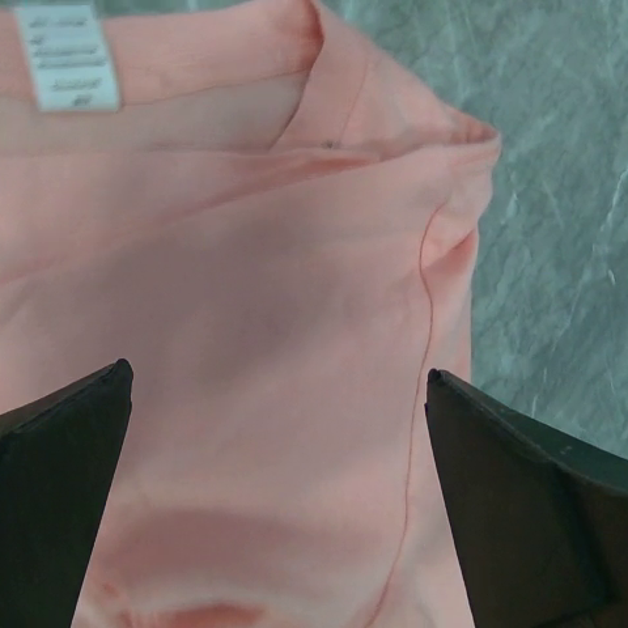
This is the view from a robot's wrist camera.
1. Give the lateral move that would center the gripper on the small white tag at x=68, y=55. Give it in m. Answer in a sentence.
The left-right offset of the small white tag at x=68, y=55 with respect to the end effector is 0.072 metres to the left.
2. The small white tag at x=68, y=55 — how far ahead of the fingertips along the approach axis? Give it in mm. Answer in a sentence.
Measured along the approach axis, the fingertips are short of the small white tag at x=68, y=55 by 93 millimetres.
